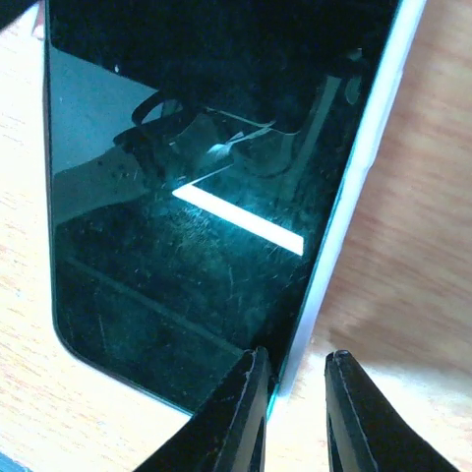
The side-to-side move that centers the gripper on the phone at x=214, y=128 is 1.7cm to the left.
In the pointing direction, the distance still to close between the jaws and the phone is 1.1cm.
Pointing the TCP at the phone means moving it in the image up.
